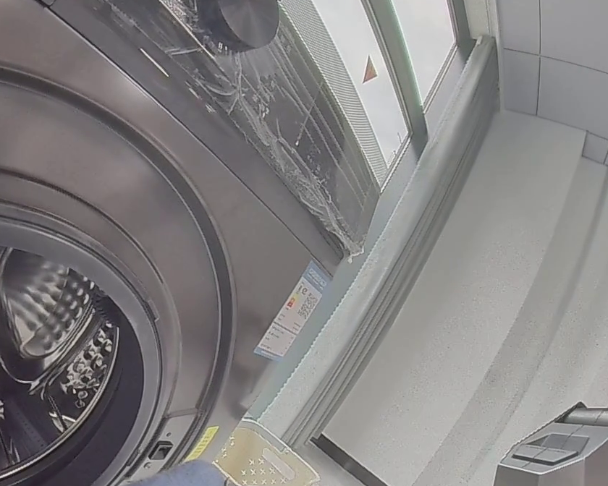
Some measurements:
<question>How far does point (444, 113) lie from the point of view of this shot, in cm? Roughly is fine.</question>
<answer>225</answer>
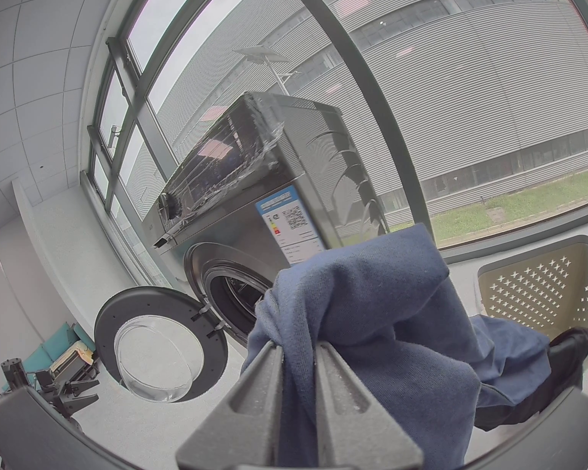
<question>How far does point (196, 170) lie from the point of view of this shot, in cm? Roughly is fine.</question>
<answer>29</answer>
